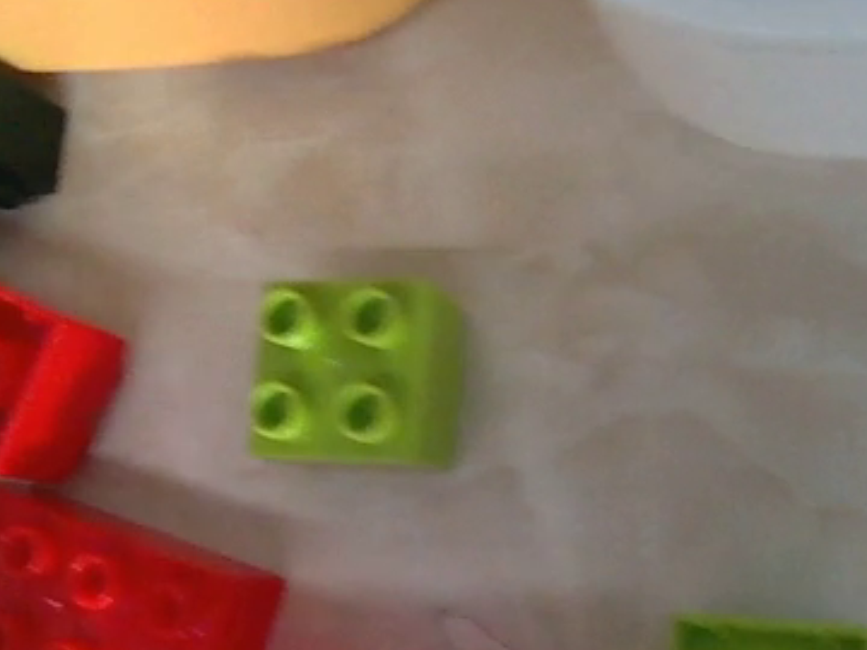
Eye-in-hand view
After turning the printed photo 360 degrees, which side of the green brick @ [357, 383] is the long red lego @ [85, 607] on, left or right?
Left

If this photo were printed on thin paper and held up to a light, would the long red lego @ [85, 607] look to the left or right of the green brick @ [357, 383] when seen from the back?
Right

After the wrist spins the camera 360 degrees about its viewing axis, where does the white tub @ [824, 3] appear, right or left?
Right

